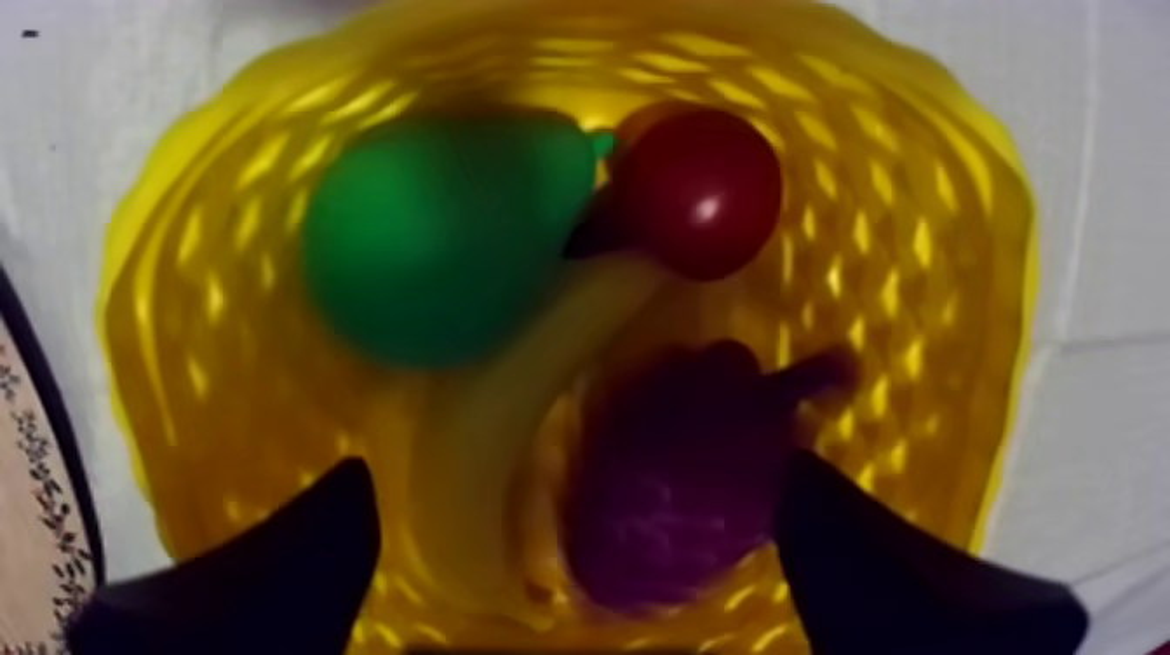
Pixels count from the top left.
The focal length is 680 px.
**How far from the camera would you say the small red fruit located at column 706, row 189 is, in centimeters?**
Approx. 17.0 centimeters

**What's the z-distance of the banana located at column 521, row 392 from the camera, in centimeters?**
Approx. 19.0 centimeters

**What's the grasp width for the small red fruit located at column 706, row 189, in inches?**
Approx. 1.9 inches

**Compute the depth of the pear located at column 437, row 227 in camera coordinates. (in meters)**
Approx. 0.144 meters

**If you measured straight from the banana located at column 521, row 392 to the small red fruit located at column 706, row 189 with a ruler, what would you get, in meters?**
Approx. 0.076 meters

